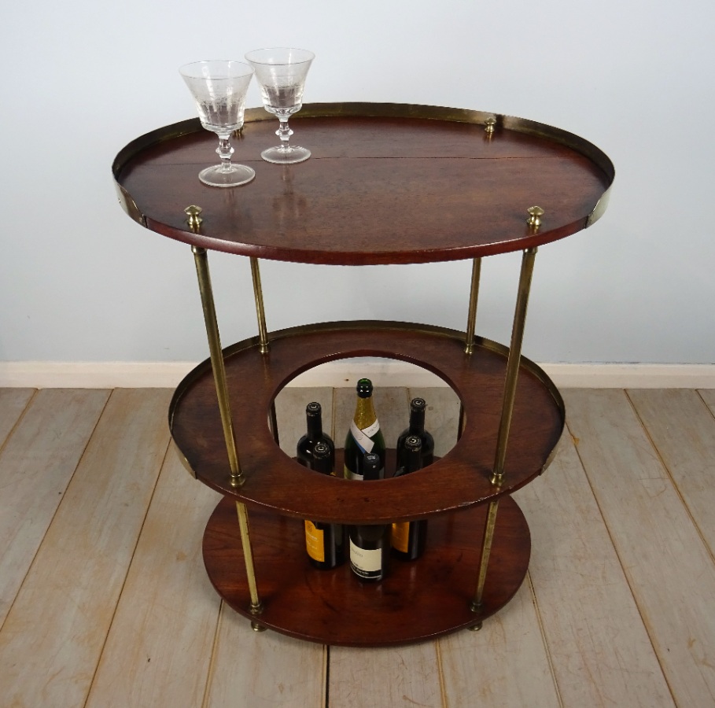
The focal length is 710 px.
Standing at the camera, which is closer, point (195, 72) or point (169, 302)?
point (195, 72)

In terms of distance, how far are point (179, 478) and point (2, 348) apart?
0.73 metres

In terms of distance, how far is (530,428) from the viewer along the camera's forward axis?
1318 mm

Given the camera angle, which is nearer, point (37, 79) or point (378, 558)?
point (378, 558)

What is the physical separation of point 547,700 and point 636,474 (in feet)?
2.28

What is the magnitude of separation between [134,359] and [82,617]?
0.84 m

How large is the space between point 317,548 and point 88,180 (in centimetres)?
108

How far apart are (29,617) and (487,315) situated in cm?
134

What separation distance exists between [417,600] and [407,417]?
0.65m

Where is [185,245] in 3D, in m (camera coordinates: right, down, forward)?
(-0.45, -0.28, 1.86)

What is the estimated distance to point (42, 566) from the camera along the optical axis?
1558mm

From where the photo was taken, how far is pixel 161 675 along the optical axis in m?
1.34

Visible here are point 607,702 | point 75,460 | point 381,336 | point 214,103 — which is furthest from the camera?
point 75,460

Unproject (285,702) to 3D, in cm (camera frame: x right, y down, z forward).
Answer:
(-13, 64, 130)

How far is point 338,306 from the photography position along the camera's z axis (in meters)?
1.97

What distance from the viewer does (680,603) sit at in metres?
1.47

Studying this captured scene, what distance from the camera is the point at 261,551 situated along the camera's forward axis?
5.03ft

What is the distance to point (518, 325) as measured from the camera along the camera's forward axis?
101 centimetres

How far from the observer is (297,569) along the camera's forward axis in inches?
58.7

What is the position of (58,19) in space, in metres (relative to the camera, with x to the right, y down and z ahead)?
(-0.67, -0.76, 1.60)

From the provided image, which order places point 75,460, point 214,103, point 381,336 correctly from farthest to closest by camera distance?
point 75,460 > point 381,336 > point 214,103

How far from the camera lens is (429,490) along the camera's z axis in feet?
3.97

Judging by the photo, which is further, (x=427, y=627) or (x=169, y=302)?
(x=169, y=302)
